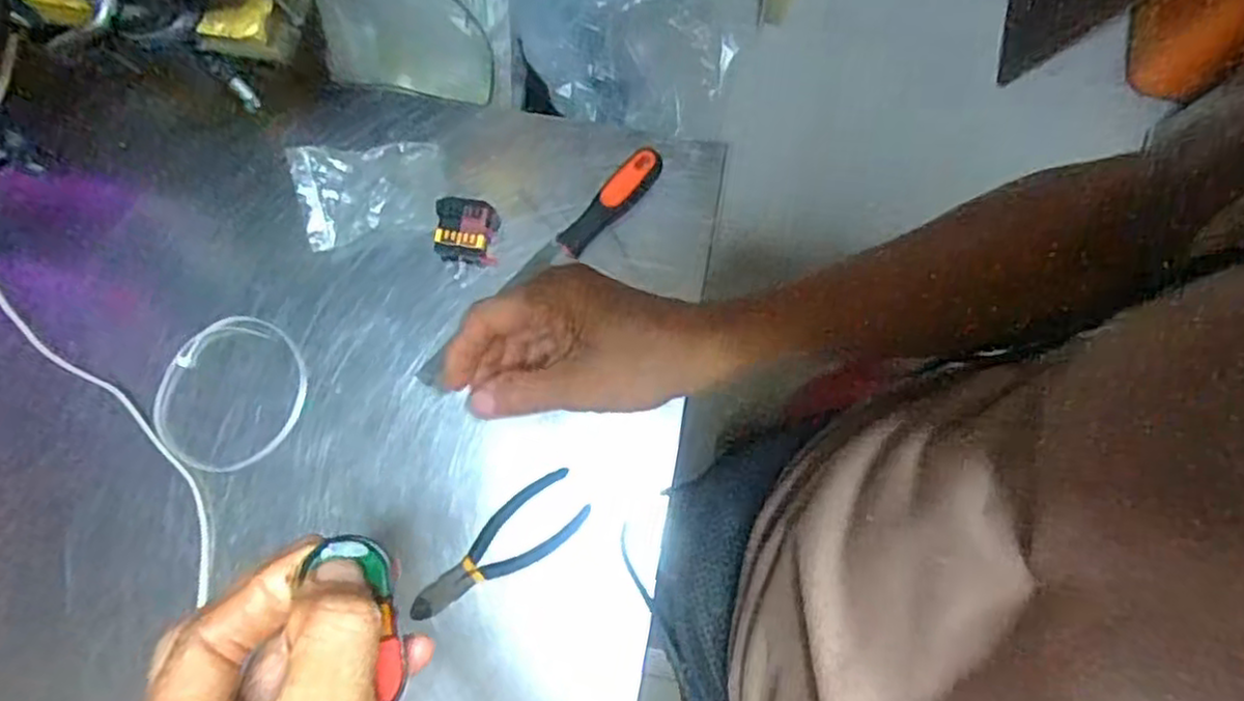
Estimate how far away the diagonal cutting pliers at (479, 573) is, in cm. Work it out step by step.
Edge pixels: (414, 598), (565, 477)
Real size across the view ~ 14.7 cm
Size in pixels = sqrt((565 - 414)**2 + (598 - 477)**2) = 193 px
Focal length ~ 760 px
Depth = focal length * real size / size in pixels = 760 * 14.7 / 193 = 57.9 cm
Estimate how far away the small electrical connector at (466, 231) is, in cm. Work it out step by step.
Edge pixels: (466, 198), (467, 264)
Real size across the view ~ 5.2 cm
Size in pixels = sqrt((467 - 466)**2 + (264 - 198)**2) = 66 px
Depth = focal length * real size / size in pixels = 760 * 5.2 / 66 = 59.9 cm
